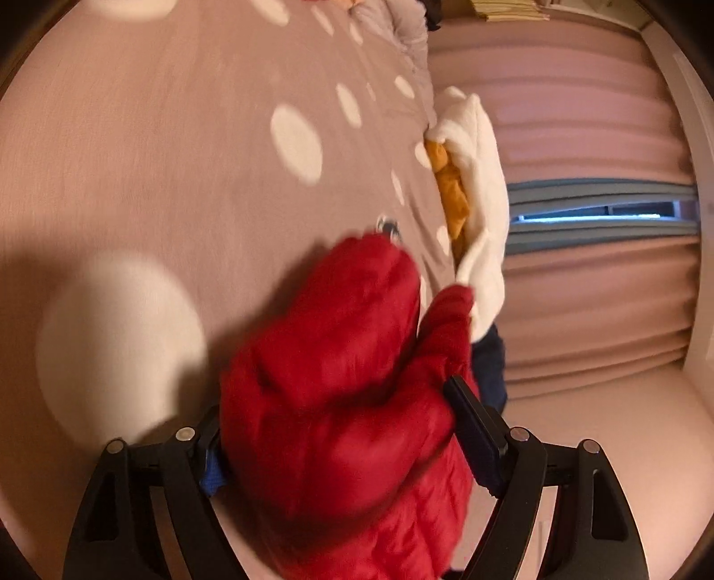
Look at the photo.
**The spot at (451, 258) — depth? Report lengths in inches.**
23

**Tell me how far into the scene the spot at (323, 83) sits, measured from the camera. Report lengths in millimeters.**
220

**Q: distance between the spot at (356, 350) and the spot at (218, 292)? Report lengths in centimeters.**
6

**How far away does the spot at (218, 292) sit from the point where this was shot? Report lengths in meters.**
0.10

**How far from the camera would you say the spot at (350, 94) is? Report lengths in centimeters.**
29

